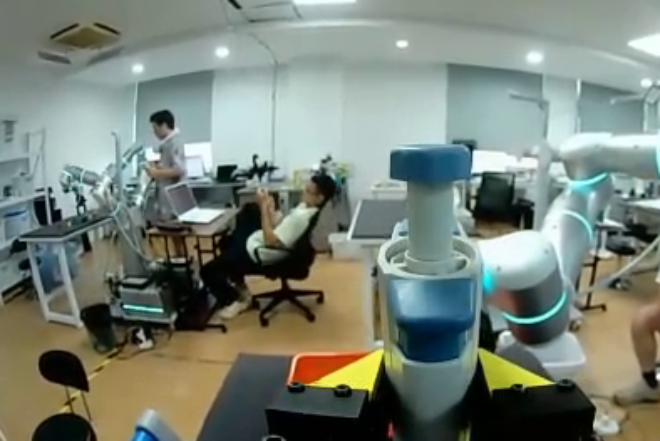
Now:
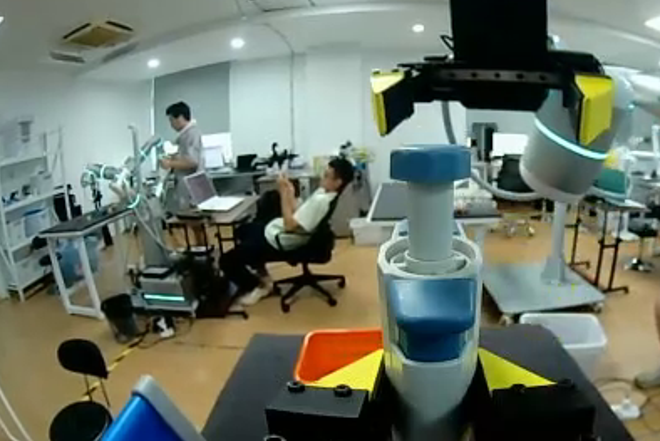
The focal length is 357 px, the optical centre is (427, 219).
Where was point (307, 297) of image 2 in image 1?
[285, 312]
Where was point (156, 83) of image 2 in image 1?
[140, 88]
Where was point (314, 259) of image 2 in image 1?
[292, 274]
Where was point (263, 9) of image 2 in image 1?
[250, 19]
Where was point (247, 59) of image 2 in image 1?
[230, 69]
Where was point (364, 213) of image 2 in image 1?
[343, 229]
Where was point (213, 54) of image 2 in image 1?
[197, 62]
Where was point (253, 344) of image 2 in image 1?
[236, 363]
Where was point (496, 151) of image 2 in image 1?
[475, 169]
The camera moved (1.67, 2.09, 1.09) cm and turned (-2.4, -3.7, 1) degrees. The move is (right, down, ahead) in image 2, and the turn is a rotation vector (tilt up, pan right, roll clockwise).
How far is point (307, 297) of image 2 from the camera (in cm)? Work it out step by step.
Same point in image 1: (285, 312)
Lens distortion: too large to triangulate
Depth by eye: about 256.4 cm
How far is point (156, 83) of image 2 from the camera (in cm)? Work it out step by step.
Same point in image 1: (140, 88)
Lens distortion: too large to triangulate
Depth by eye: about 445.6 cm
